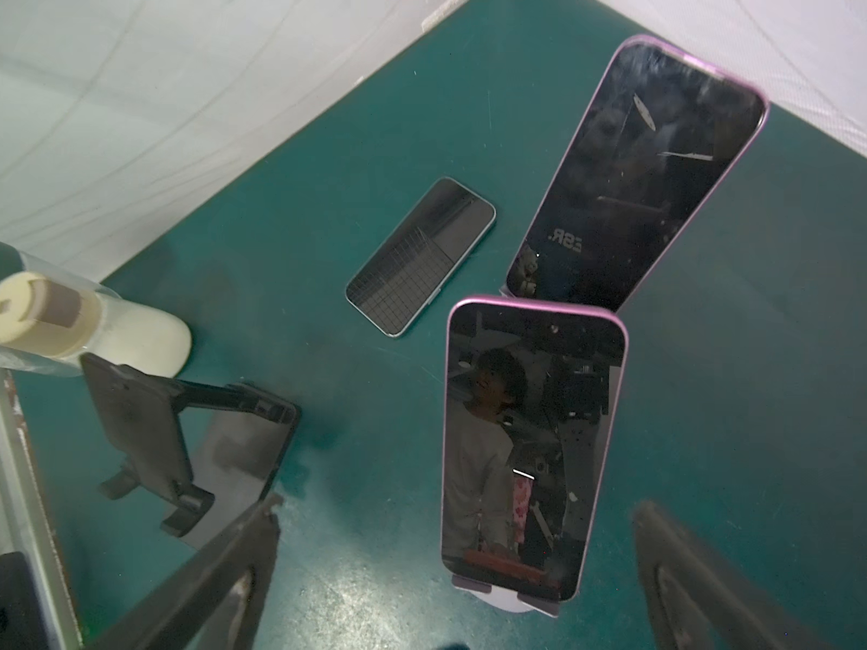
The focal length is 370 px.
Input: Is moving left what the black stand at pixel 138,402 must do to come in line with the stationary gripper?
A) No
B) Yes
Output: A)
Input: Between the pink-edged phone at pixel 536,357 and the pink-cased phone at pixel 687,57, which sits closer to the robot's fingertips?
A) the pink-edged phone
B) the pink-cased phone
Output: A)
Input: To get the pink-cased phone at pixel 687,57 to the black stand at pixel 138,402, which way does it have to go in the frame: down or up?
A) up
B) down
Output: B)
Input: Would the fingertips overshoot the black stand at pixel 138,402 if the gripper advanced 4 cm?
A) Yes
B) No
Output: B)
